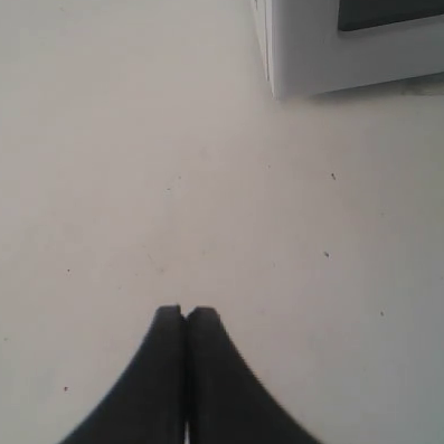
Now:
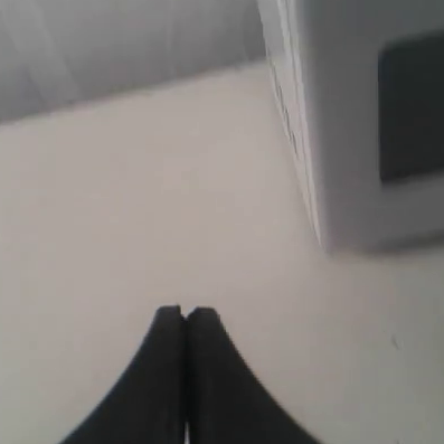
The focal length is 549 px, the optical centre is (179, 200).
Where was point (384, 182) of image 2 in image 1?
[340, 33]
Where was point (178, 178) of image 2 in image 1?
[133, 29]
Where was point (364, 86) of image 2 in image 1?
out of view
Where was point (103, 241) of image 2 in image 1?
[58, 94]
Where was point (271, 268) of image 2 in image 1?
[226, 120]
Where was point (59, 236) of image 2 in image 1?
[12, 90]
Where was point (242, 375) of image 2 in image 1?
on the gripper
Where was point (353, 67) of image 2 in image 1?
out of view
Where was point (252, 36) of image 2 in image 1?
out of view
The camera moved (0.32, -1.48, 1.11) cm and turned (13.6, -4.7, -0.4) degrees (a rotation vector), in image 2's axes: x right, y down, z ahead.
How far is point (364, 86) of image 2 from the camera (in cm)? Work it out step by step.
In image 1: out of view, so can't triangulate
Depth ≈ 37.2 cm
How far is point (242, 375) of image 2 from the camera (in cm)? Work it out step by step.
In image 1: it moves with the camera, so can't triangulate
Depth ≈ 8.8 cm
